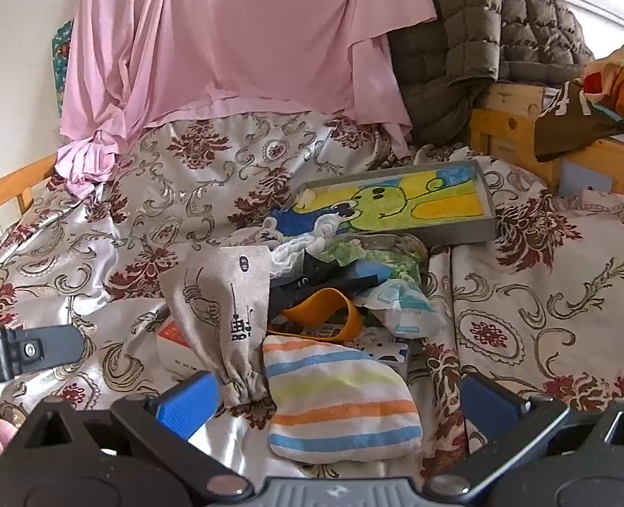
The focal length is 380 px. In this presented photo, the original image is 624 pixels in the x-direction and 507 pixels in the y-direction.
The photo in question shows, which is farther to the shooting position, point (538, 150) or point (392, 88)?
point (392, 88)

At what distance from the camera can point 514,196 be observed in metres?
0.558

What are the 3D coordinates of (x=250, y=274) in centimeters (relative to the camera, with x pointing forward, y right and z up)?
(33.1, -5.4, -1.8)

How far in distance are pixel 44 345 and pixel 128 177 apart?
2.469ft

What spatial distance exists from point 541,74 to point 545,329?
0.686 metres

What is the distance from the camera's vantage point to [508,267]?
0.432 metres

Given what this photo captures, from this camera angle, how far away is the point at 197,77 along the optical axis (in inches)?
42.22

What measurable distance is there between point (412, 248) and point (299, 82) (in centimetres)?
86.3

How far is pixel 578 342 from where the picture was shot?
0.304 m

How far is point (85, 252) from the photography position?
1.761 feet

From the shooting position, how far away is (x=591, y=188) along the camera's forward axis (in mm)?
476

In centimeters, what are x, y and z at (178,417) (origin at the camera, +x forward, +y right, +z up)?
(9.3, -3.8, -4.4)

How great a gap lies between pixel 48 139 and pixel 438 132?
1.352m

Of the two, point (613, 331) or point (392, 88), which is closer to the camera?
point (613, 331)

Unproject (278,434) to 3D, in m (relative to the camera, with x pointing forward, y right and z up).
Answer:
(0.275, -0.028, -0.141)

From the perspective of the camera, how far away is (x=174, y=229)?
67.8 centimetres

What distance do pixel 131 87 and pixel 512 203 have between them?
113.7cm

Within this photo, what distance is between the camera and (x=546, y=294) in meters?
0.373

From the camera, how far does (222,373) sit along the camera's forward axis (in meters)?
0.309

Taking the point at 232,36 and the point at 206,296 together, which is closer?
the point at 206,296

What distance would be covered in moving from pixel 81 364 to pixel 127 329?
0.257ft

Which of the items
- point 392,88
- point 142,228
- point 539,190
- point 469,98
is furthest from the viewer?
point 392,88

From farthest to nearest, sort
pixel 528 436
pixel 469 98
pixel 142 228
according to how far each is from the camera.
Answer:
pixel 469 98, pixel 142 228, pixel 528 436
